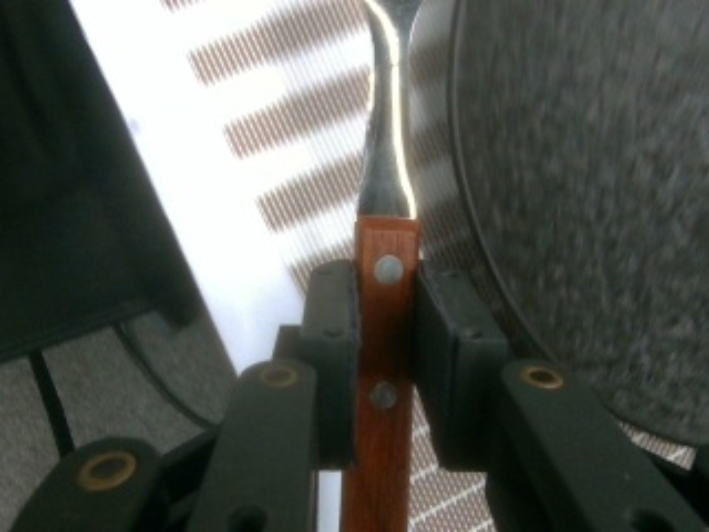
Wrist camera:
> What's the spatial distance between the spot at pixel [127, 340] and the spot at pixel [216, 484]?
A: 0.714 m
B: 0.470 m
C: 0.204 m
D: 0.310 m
A
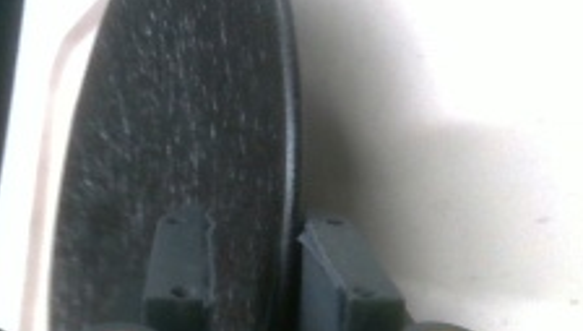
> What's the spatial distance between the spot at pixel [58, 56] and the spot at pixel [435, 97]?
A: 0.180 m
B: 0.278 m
B
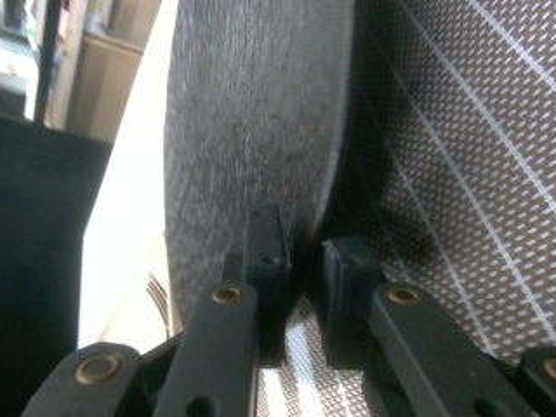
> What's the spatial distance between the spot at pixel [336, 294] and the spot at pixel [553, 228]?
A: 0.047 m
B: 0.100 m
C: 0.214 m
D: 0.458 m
A
